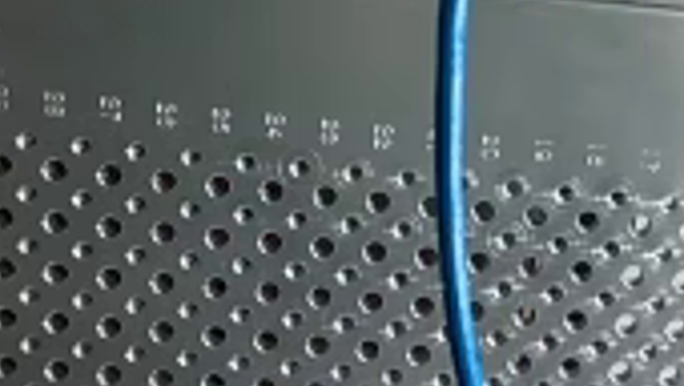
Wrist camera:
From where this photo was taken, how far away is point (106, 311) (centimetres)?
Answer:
48.2 centimetres
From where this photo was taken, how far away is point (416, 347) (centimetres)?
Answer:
47.4 centimetres
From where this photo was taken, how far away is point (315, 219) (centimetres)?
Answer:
46.3 centimetres
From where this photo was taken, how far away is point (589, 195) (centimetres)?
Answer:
44.9 centimetres
